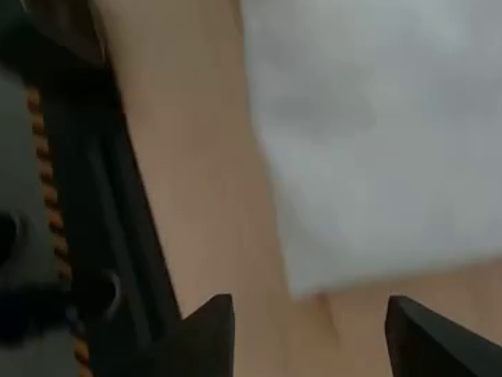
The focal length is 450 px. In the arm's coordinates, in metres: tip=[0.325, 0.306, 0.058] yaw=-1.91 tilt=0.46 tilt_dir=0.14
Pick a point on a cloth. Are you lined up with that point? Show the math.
Cloth: pixel (480, 109)
Spot straight below the gripper: (333, 288)
Gap right in the picture ≈ 0.054 m
Gap up in the picture ≈ 0.067 m
Picture right, in the arm's axes = (cos(yaw), sin(yaw)) = (cos(-1.91), sin(-1.91)) = (-0.333, -0.943)
Picture up, in the arm's axes = (-sin(yaw), cos(yaw)) = (0.943, -0.333)
Move = gap right · picture right + gap up · picture up = 0.054 · (-0.333, -0.943) + 0.067 · (0.943, -0.333) = (0.045, -0.073) m
Goal = tip + move = (0.325, 0.306) + (0.045, -0.073) = (0.370, 0.233) m
Length of the move = √(0.045² + (-0.073)²) = 0.086 m
Lined up (within 0.02 m)? 0.086 ≥ 0.02, so no
